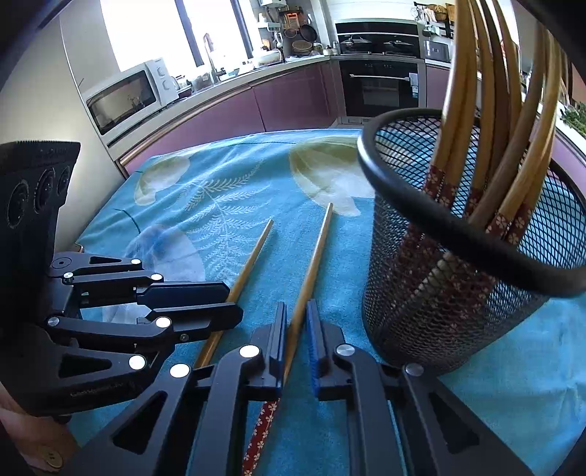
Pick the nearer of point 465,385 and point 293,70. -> Point 465,385.
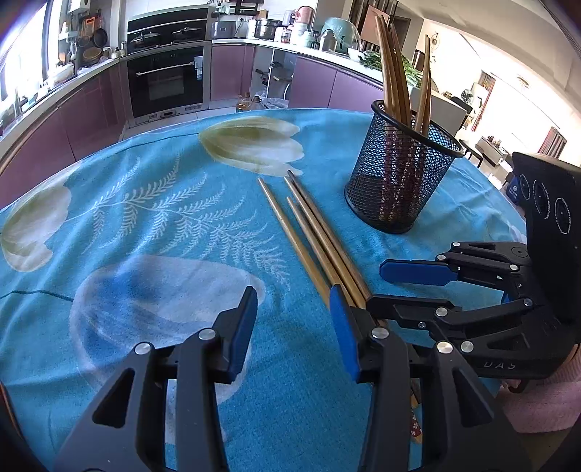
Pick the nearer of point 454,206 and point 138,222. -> Point 138,222.
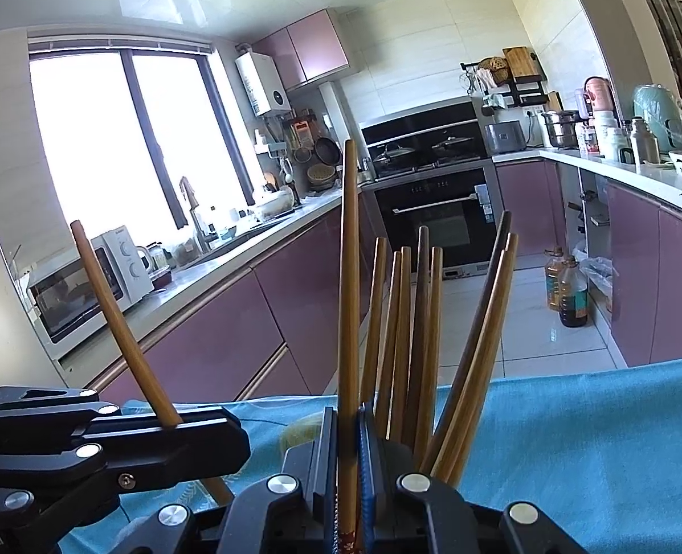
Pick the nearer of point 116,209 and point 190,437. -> Point 190,437.
